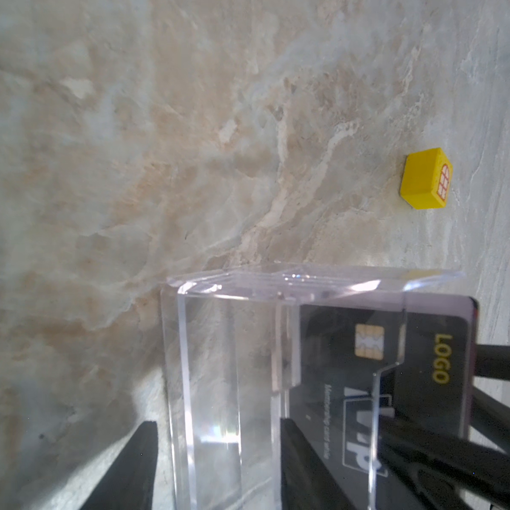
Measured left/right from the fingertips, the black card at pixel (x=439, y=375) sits 3 inches to the right.
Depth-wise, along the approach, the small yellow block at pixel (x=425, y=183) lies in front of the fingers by 6 inches.
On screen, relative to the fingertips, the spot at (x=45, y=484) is lower.
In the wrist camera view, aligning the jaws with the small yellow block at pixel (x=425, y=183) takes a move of 6 inches to the right and 2 inches up.
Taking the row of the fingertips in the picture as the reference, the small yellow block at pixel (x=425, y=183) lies above it.
